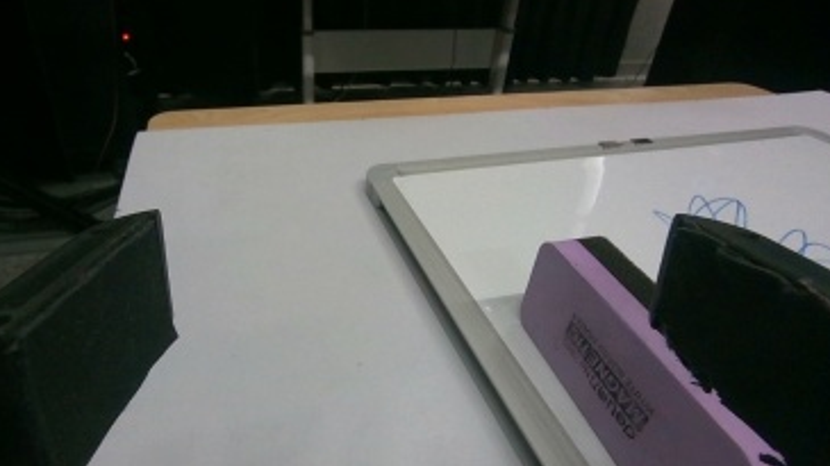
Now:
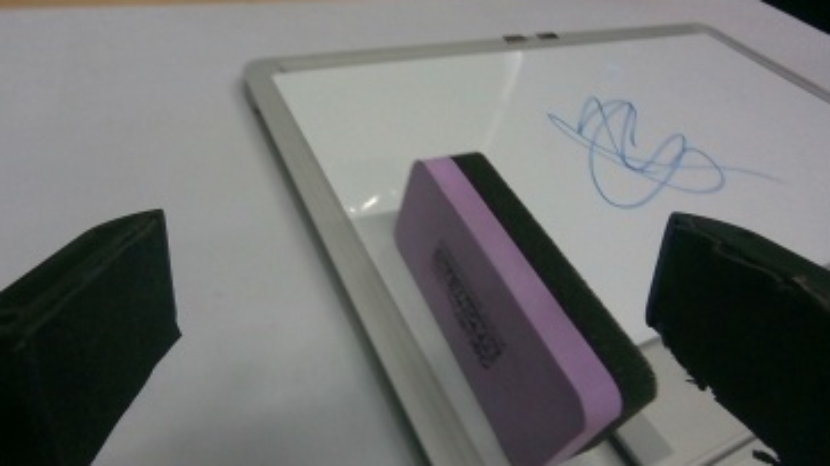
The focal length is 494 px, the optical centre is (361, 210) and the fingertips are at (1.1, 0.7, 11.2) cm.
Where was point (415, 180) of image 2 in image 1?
[542, 261]
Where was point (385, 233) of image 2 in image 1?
[510, 314]
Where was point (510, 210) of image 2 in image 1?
[640, 284]
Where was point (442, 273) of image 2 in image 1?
[576, 347]
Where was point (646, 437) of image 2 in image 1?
out of view
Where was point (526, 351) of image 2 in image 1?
[678, 413]
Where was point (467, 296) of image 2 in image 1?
[606, 366]
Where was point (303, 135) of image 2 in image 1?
[425, 227]
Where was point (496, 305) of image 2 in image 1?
[641, 371]
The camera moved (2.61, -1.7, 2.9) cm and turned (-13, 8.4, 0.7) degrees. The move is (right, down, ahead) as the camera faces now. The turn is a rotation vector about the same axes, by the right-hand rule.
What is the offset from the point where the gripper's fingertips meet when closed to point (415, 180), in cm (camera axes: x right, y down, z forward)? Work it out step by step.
Match in image 1: (542, 261)
Lens distortion: small
Corrected for the turn = (542, 261) rotated by (13, -8.4, -0.7) degrees = (464, 147)
Shift in x = 464 - 415 = 49 px
Pixels from centre = 464 - 361 = 103 px
Depth = (focal length * move right - pixels from centre * move ahead) / shift = (494 * 2.61 - 103 * 2.9) / 49 = (1289.34 - 298.7) / 49 = 990.64 / 49 = 20.2 cm
Right of the camera = (x - centre x) * depth / focal length = (415 - 361) * 20.2 / 494 = 2.2 cm
Down from the camera = (y - centre y) * depth / focal length = (180 - 210) * 20.2 / 494 = -1.2 cm
Offset = (right, down, depth) - fingertips = (2.2, -1.2, 20.2) - (1.1, 0.7, 11.2) = (1.1, -1.9, 9.0) cm
If I closed now, would that point be between the fingertips? no
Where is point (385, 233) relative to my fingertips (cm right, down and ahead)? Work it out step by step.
Match in image 1: (510, 314)
Lens distortion: small
Corrected for the turn = (510, 314) rotated by (13, -8.4, -0.7) degrees = (432, 197)
Shift in x = 432 - 385 = 47 px
Pixels from centre = 432 - 361 = 71 px
Depth = (focal length * move right - pixels from centre * move ahead) / shift = (494 * 2.61 - 71 * 2.9) / 47 = (1289.34 - 205.9) / 47 = 1083.44 / 47 = 23.1 cm
Right of the camera = (x - centre x) * depth / focal length = (385 - 361) * 23.1 / 494 = 1.1 cm
Down from the camera = (y - centre y) * depth / focal length = (233 - 210) * 23.1 / 494 = 1.1 cm
Offset = (right, down, depth) - fingertips = (1.1, 1.1, 23.1) - (1.1, 0.7, 11.2) = (0.0, 0.4, 11.9) cm
If I closed now, would that point be between the fingertips? no
